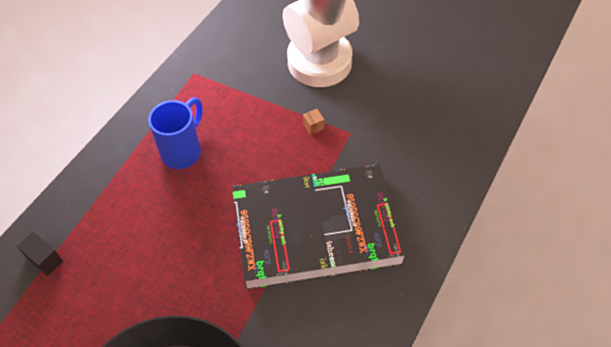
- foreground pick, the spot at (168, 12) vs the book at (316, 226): the book at (316, 226)
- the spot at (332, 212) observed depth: 94.1 cm
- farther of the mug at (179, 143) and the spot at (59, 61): the spot at (59, 61)
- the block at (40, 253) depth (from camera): 89.7 cm
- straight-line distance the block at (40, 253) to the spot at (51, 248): 1.7 cm
